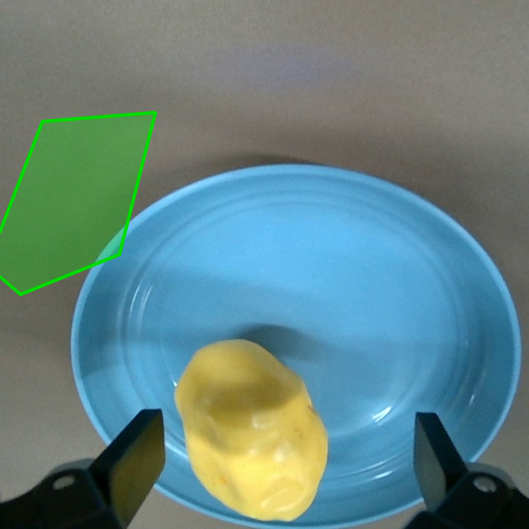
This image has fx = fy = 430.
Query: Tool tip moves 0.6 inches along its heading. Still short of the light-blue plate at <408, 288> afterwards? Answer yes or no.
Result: Yes.
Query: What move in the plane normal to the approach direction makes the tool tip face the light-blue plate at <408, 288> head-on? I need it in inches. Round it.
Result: 2 inches right; 2 inches up.
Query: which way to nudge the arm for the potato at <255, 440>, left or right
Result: Left.
